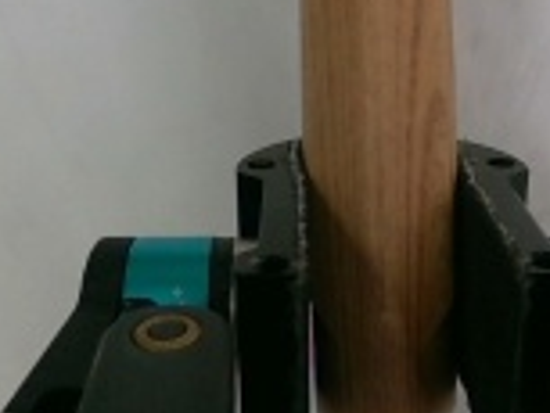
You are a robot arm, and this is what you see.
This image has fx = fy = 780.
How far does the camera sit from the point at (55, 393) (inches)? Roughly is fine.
3 in
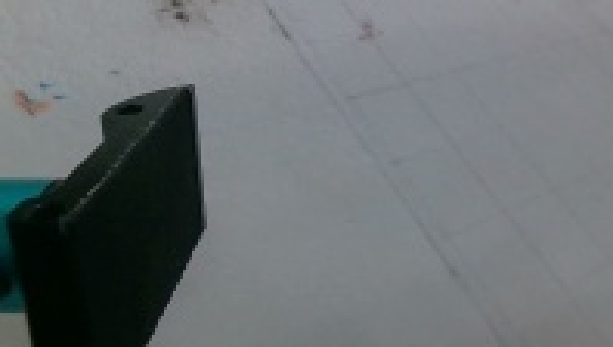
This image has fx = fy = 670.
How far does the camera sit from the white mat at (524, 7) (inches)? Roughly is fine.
9 in
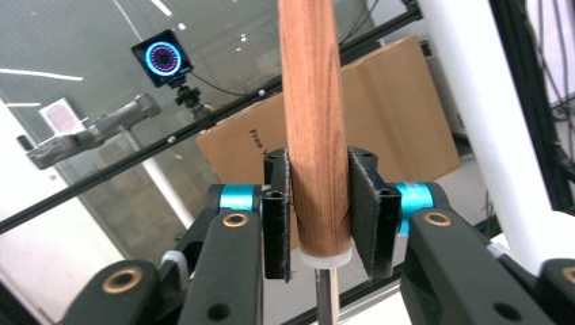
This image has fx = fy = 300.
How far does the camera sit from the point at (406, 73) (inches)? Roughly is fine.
68 in
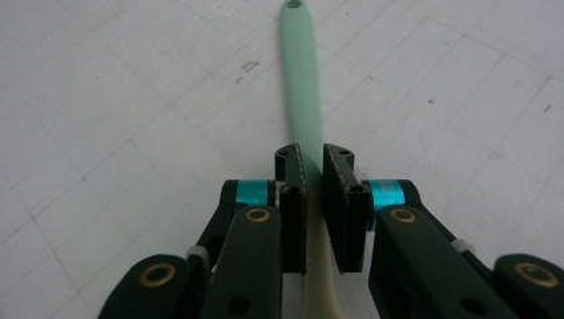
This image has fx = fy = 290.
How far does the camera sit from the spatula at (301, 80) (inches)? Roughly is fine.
5 in
